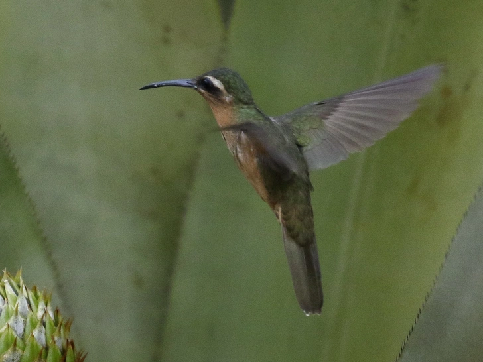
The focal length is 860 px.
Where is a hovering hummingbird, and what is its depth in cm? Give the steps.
Position in the image: (302, 150)
Endpoints: (263, 197), (432, 65)
Size in the image = sqrt((432 - 263)**2 + (197 - 65)**2) = 214 px
Real size ~ 9.4 cm
Distance from the camera = focal length * real size / size in the image = 860 * 9.4 / 214 = 37.8 cm
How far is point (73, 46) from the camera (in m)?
0.46
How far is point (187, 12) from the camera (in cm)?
43.0
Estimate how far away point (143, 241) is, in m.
0.49
